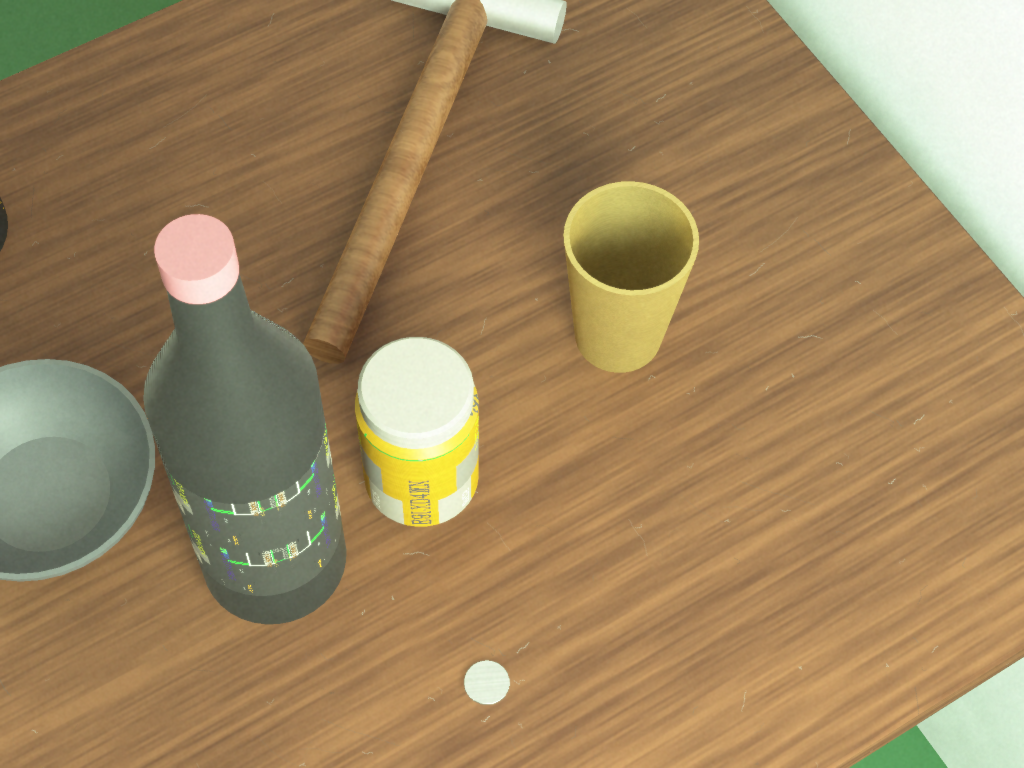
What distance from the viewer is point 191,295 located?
2.229 ft

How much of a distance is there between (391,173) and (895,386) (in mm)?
311

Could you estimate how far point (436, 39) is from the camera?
3.556 feet

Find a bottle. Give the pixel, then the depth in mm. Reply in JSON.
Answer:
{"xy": [242, 436], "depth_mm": 751}

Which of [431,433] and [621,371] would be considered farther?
[621,371]

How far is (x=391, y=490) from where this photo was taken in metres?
0.91

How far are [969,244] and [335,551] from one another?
41.7cm

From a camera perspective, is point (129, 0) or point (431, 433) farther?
point (129, 0)

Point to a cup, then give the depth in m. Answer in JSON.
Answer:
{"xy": [626, 256], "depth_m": 0.984}

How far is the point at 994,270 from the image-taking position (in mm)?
1034

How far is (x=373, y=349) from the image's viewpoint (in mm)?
1003

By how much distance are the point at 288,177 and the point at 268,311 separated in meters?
0.09

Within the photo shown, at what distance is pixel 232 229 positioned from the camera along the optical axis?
1.04 m

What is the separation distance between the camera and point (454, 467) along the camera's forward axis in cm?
89.6

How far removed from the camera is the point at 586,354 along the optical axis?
3.265 ft

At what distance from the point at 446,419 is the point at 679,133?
30.3cm

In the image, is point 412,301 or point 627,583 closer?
point 627,583

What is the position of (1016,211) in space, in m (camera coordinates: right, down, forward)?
(0.299, -0.102, 1.056)

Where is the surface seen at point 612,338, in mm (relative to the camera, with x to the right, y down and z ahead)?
(54, -24, 956)
